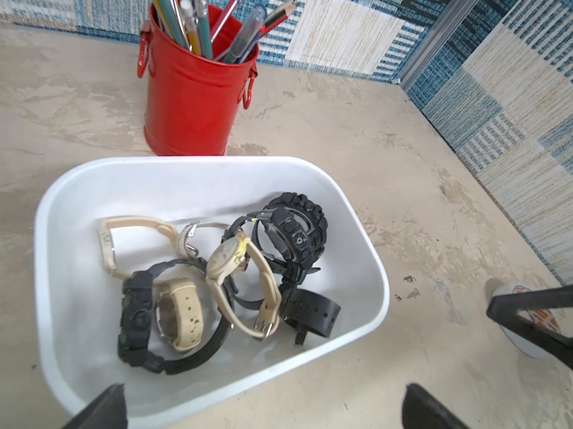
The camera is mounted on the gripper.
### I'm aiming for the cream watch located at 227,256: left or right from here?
Easy: left.

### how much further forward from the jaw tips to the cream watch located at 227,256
Roughly 0.103 meters ahead of the tips.

